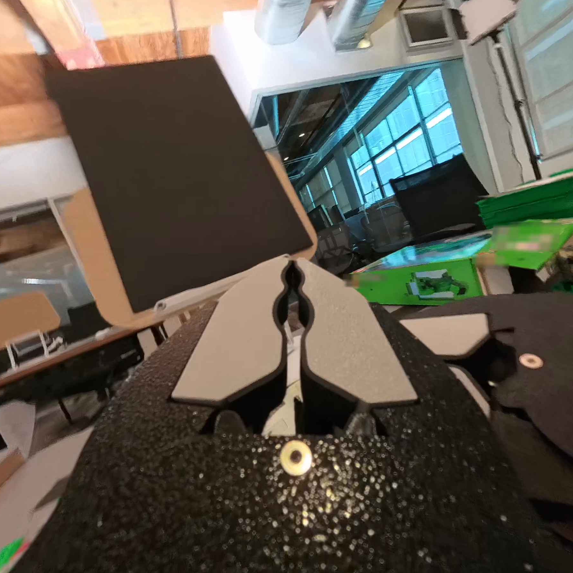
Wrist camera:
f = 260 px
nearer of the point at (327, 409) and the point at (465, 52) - The point at (327, 409)
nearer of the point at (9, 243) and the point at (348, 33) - The point at (348, 33)
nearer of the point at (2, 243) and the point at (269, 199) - The point at (269, 199)
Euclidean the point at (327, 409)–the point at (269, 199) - 0.42 metres
